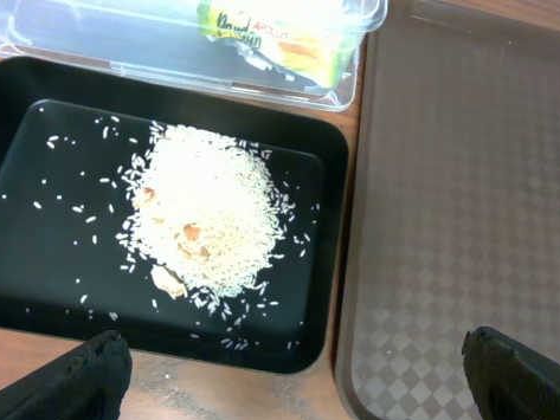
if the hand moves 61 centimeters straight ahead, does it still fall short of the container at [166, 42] No.
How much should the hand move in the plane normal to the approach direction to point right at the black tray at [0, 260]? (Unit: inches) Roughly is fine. 8 inches left, then 3 inches down.
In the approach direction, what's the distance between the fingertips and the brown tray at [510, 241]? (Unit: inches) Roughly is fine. 9 inches.
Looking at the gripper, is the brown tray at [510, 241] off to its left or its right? Right.
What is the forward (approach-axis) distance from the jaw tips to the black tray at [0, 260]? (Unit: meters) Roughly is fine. 0.16 meters.
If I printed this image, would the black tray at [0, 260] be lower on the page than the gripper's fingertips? No.
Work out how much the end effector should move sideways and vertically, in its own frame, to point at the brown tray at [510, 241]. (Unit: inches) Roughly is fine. 7 inches right, then 4 inches down.
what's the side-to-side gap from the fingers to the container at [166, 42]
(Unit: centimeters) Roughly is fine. 10 centimeters left.
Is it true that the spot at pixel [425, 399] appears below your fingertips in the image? Yes.
